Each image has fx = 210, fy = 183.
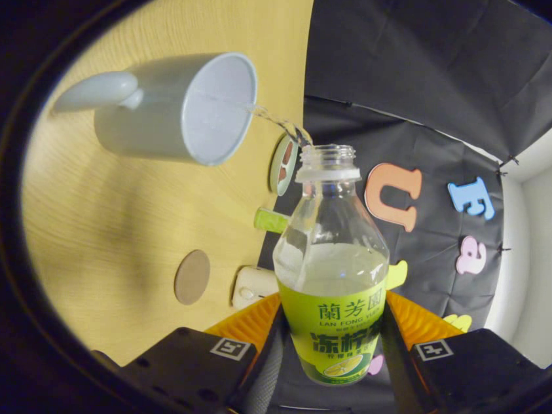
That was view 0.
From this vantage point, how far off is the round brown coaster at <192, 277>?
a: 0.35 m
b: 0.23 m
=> a: 0.35 m
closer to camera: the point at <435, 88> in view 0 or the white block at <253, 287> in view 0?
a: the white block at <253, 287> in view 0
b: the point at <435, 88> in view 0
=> a: the white block at <253, 287> in view 0
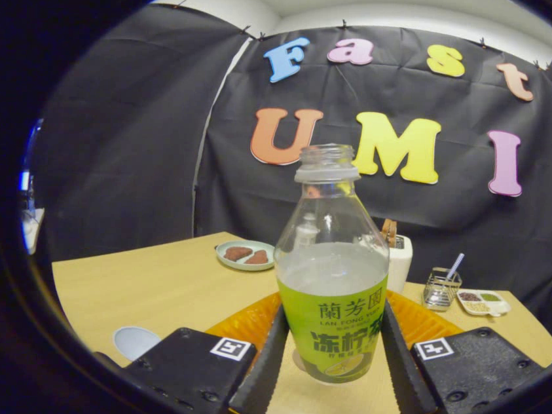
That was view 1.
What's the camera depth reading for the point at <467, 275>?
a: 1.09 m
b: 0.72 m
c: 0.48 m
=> c: 0.48 m
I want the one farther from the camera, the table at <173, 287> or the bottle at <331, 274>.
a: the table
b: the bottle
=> a: the table
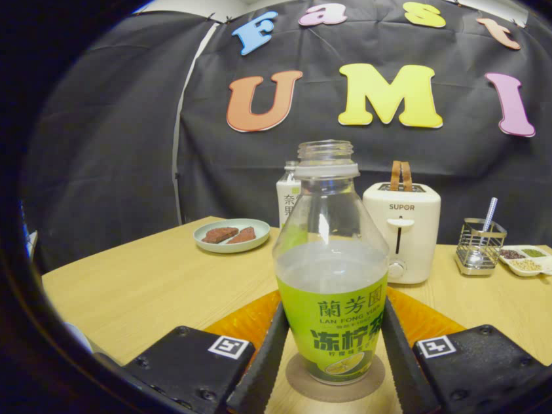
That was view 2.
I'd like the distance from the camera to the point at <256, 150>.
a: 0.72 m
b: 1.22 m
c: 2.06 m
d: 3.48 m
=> a: 0.72 m
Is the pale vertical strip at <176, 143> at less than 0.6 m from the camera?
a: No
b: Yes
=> a: No
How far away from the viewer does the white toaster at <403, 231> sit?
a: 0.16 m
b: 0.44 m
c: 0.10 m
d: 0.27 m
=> d: 0.27 m
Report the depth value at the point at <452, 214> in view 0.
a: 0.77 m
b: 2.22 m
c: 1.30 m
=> a: 0.77 m
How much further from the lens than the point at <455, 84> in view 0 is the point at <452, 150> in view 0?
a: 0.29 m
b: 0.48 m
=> a: 0.29 m
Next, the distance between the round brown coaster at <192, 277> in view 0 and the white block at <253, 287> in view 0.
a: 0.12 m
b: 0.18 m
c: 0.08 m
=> b: 0.18 m
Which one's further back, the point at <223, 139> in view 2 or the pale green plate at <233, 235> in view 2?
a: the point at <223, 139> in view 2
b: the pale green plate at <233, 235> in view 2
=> a: the point at <223, 139> in view 2
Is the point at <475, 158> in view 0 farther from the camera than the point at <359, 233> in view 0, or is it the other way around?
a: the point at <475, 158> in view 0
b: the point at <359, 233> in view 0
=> a: the point at <475, 158> in view 0
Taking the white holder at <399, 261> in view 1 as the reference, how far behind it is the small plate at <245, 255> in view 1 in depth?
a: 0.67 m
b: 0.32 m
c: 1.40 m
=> b: 0.32 m
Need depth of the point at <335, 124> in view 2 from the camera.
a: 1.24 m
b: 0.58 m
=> b: 0.58 m
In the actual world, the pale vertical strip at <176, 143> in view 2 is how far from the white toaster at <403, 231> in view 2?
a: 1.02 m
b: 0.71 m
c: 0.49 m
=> a: 1.02 m
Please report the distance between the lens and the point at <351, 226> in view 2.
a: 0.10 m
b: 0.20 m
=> a: 0.10 m
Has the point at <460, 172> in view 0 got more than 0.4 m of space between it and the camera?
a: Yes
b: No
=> a: Yes
